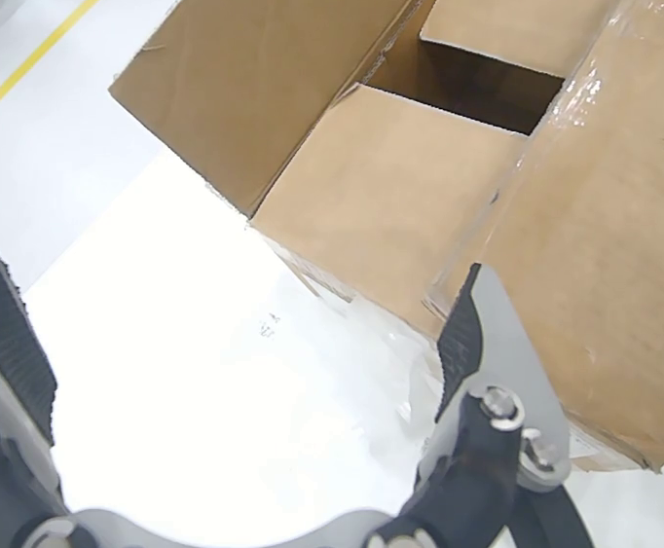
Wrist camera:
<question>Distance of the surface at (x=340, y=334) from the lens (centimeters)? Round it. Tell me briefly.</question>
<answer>Around 43 cm.</answer>
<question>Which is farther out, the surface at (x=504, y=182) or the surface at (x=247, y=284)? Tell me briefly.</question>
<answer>the surface at (x=247, y=284)</answer>
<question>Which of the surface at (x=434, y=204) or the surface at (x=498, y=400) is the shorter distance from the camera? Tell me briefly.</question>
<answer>I'd say the surface at (x=498, y=400).</answer>
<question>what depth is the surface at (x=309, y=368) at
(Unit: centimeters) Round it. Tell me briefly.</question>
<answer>Around 43 cm.</answer>
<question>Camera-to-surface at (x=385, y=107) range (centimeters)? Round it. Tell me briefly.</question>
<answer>31 cm, roughly.</answer>
